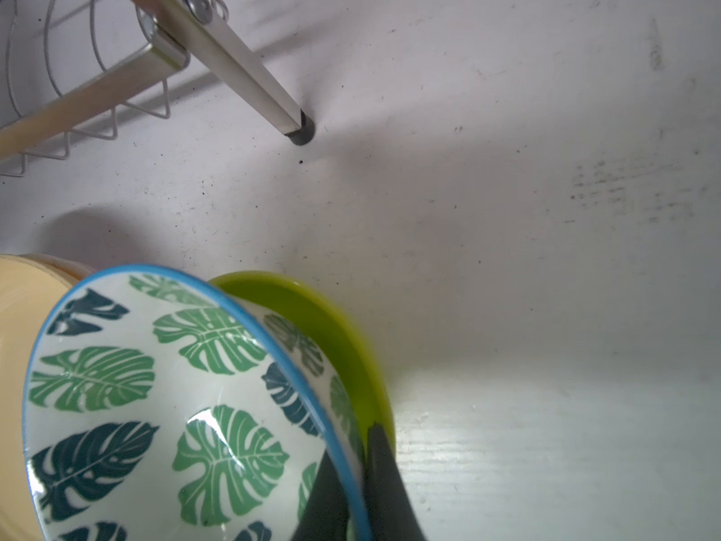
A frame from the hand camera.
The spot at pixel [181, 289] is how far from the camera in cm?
8.8 cm
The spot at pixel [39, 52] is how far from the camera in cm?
23.8 cm
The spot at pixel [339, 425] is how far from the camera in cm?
6.9 cm
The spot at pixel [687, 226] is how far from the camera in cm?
12.6 cm
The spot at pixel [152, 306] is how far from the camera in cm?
10.3 cm
